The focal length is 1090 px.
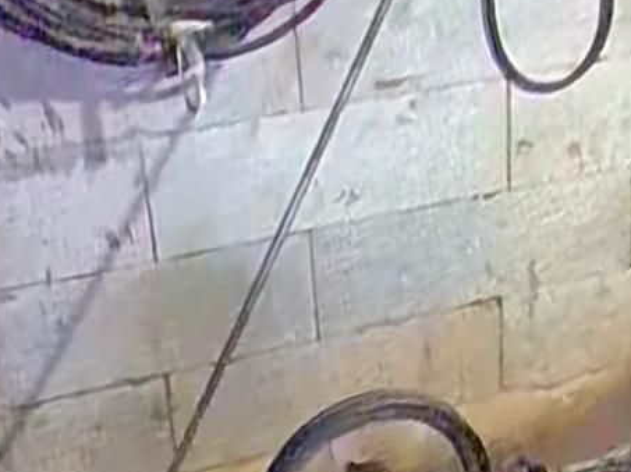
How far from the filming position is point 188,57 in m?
1.34

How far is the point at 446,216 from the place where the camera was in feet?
5.58

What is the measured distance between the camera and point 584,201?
1790mm

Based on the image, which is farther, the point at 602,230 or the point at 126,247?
the point at 602,230

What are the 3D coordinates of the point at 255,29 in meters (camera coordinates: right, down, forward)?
(-0.075, -0.259, 1.357)

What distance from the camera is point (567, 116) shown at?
170.7cm

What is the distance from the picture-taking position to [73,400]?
1634 mm

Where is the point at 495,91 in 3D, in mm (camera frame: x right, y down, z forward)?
(273, -220, 1639)

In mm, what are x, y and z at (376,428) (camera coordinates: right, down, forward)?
(55, 173, 984)

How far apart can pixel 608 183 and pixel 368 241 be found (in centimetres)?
43.3

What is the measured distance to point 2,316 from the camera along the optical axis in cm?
155.9

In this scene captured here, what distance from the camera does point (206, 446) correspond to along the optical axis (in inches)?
69.61

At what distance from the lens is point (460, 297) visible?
5.845 feet

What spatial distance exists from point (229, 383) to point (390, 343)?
0.27m

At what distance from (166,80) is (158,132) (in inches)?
3.40

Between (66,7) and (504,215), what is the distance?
771mm

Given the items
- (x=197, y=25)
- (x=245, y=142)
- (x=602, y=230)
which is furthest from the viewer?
(x=602, y=230)

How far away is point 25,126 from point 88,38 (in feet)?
0.52

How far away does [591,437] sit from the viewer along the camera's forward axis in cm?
198.5

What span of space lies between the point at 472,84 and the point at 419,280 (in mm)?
331

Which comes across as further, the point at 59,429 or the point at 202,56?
the point at 59,429

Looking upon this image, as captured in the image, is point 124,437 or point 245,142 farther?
point 124,437

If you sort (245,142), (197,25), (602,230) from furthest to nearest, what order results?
(602,230)
(245,142)
(197,25)
